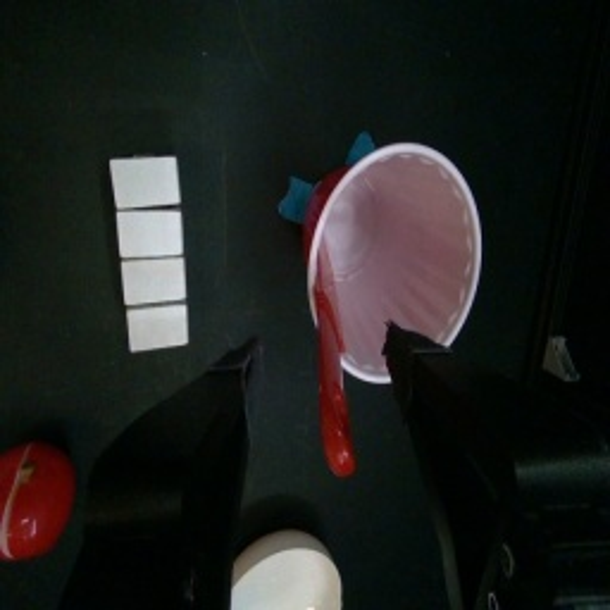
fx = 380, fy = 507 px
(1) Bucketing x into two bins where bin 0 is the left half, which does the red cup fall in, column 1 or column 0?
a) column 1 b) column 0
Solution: a)
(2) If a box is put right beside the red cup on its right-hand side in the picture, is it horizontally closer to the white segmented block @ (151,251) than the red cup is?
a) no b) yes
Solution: a)
